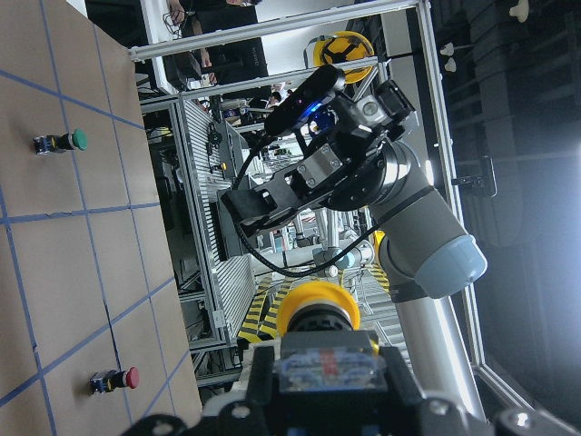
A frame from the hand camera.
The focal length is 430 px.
> Depth estimate for the spot at pixel (140, 405), please. Use mm.
900 mm
> Roughly how far is the spot at pixel (87, 341) from the spot at pixel (44, 346) in the actual scene? Use mm.
118 mm
> Camera-to-spot at pixel (44, 346) range? Use mm.
639 mm
> Length of the straight line joining the spot at pixel (64, 280) and the spot at pixel (453, 391)? Use mm.
633 mm
> What's the straight distance from the spot at pixel (163, 45) over to the spot at pixel (308, 81)? Use mm.
1070 mm
